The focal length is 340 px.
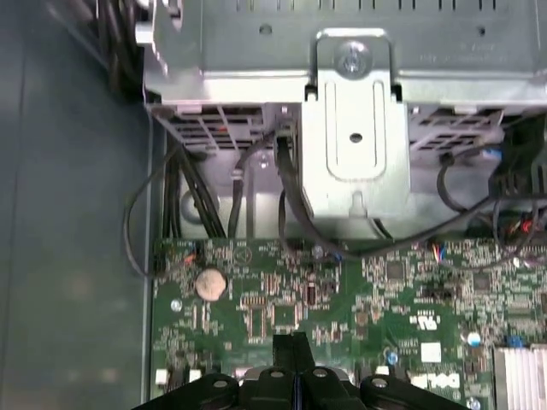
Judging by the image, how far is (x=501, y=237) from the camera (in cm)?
22.3

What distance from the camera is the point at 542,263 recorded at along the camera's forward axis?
226 mm

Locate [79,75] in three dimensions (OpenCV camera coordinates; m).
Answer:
(-0.085, -0.059, 0.148)

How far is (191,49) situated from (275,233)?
13.8 cm

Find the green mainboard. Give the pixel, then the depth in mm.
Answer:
(342, 291), 226 mm

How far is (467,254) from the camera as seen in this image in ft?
0.746

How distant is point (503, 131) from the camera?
7.54 inches

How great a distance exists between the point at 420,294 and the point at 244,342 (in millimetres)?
121

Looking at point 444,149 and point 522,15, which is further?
point 444,149

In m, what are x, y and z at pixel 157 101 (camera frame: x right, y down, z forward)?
(-0.054, -0.051, 0.160)

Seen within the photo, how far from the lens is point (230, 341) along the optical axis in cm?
22.4

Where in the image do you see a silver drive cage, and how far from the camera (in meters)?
[355, 128], 0.153 meters

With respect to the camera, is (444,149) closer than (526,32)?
No

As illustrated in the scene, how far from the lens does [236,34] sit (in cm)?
15.7

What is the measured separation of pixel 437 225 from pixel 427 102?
0.094 metres

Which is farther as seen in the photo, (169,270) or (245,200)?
(245,200)

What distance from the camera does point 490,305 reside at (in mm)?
224

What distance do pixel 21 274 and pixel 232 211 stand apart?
0.144 meters

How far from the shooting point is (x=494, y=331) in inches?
8.76
